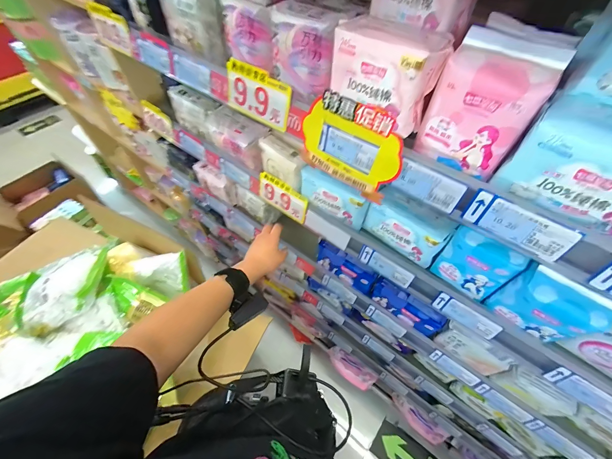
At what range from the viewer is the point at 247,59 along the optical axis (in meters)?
0.386

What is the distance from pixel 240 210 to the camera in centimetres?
77.3

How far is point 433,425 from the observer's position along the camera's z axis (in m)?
0.965

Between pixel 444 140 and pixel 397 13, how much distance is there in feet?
0.482

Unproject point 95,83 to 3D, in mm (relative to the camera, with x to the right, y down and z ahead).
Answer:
(-690, -479, 894)

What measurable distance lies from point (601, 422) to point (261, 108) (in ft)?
2.533

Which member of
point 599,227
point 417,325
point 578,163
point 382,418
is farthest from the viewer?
point 382,418

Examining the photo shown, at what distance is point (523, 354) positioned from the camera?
1.345ft

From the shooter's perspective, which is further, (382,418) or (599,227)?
(382,418)

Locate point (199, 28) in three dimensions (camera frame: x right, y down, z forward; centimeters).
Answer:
(-15.6, -29.2, 39.7)

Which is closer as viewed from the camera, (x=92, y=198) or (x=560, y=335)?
(x=560, y=335)

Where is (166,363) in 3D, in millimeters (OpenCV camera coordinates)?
(-168, 162, 330)

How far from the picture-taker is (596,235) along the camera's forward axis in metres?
0.247

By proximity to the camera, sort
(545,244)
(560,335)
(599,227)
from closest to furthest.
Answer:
(599,227)
(545,244)
(560,335)

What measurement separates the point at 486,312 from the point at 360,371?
0.796 metres

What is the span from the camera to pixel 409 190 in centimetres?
32.7

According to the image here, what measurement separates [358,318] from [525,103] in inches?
26.77

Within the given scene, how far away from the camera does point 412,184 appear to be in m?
0.321

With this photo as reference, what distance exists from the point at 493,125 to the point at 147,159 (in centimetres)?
116.2

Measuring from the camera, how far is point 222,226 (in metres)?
1.021

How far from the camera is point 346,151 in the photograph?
1.154 feet

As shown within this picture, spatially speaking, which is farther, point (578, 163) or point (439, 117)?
point (439, 117)

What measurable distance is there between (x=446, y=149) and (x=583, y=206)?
12.4cm
